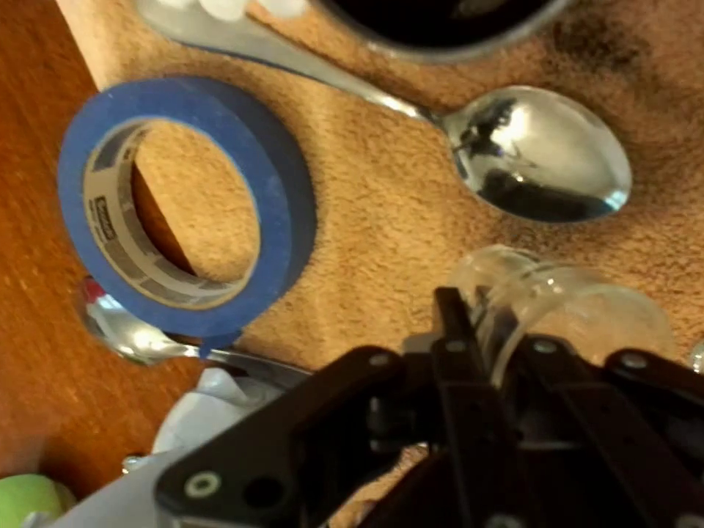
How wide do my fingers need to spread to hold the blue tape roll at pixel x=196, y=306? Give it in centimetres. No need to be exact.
To grasp the blue tape roll at pixel x=196, y=306, the gripper must open about 10cm.

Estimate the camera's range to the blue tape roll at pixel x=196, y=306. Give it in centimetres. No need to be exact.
The blue tape roll at pixel x=196, y=306 is at a depth of 23cm.

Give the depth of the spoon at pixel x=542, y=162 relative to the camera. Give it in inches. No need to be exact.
From where the picture was taken, the spoon at pixel x=542, y=162 is about 7in away.

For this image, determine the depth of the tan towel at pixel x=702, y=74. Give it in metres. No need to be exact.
Seen from the camera, the tan towel at pixel x=702, y=74 lies at a depth of 0.18m.

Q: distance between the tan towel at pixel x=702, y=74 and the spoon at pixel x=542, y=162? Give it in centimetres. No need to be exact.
In the real scene, the tan towel at pixel x=702, y=74 and the spoon at pixel x=542, y=162 are separated by 6cm, point to point.

